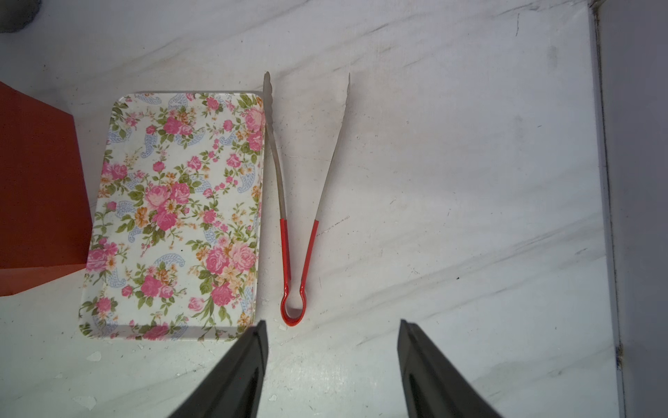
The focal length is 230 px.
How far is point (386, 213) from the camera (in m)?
0.312
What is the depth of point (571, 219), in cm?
30.7
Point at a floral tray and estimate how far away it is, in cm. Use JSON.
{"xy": [170, 282], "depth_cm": 29.9}
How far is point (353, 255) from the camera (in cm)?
30.4
